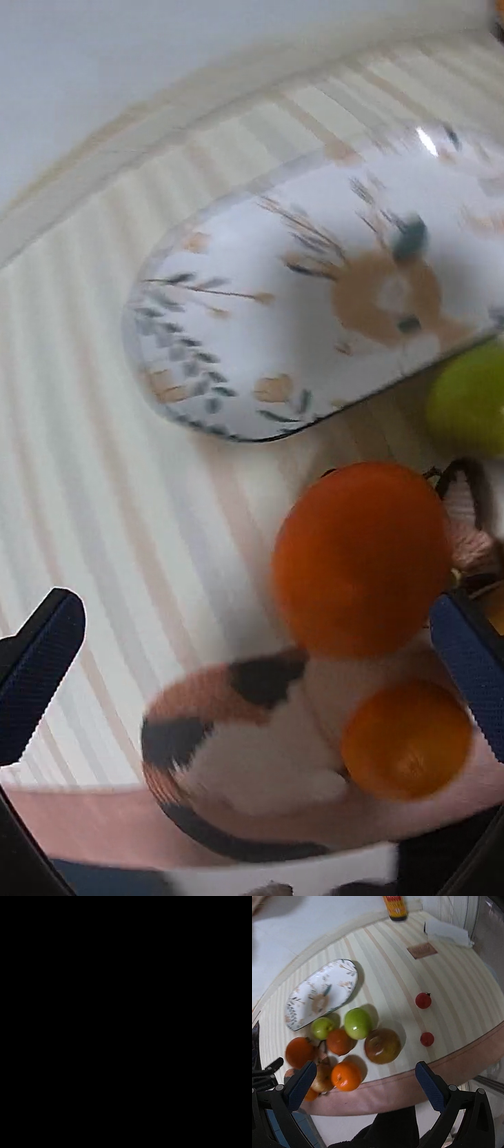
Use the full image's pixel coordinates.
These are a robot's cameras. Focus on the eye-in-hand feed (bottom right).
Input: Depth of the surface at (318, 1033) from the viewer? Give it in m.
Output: 0.230 m
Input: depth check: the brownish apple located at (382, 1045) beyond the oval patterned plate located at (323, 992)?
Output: No
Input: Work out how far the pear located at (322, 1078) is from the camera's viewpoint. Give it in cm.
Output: 20.3 cm
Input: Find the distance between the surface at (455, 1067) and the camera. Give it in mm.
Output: 191 mm
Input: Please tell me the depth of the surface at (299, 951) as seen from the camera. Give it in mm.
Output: 332 mm
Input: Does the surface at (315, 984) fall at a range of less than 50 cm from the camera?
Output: Yes
